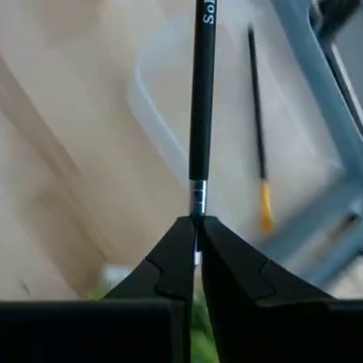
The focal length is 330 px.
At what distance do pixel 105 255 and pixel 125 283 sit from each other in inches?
8.45

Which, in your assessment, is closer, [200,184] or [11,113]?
[200,184]

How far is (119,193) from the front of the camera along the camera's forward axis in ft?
0.878

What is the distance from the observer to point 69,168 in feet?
0.827

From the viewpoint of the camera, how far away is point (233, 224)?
0.298 metres

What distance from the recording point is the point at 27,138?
24.0cm

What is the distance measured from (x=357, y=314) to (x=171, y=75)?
0.840ft

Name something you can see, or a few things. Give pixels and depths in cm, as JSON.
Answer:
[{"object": "paintbrush", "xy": [202, 101], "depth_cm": 9.9}]

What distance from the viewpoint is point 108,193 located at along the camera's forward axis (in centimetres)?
26.5

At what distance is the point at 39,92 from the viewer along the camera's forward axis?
239mm

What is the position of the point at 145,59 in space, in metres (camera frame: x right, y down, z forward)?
(-0.029, -0.098, 0.262)

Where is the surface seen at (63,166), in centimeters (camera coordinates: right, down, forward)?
(-9.1, -1.1, 25.0)

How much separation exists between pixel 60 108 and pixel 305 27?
22.1 centimetres

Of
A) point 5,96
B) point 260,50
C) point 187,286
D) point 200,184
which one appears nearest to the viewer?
point 187,286

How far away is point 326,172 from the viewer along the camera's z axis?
0.328 metres

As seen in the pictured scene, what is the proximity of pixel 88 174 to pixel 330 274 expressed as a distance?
0.263m

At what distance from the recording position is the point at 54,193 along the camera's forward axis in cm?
25.1

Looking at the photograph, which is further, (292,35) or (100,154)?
(292,35)
